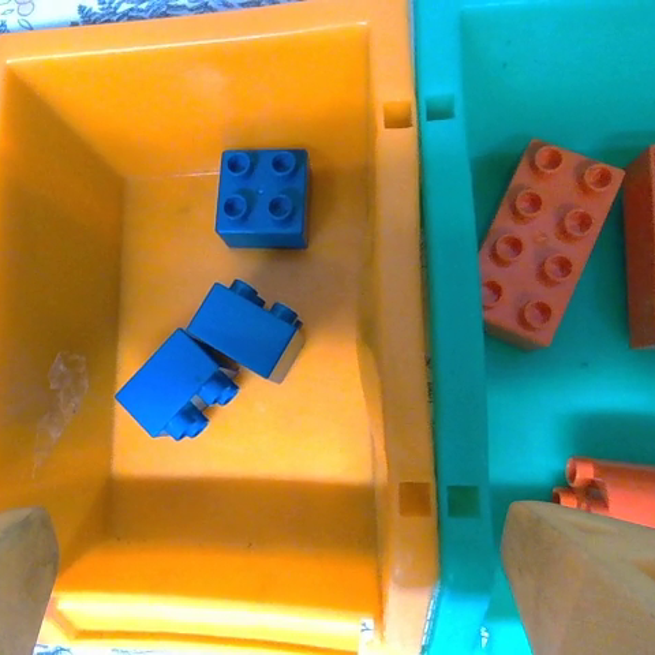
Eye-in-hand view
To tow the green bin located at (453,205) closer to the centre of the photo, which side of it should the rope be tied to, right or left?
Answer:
left
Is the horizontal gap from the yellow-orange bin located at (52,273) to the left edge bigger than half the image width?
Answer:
no
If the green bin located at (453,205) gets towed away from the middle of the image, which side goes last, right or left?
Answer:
left
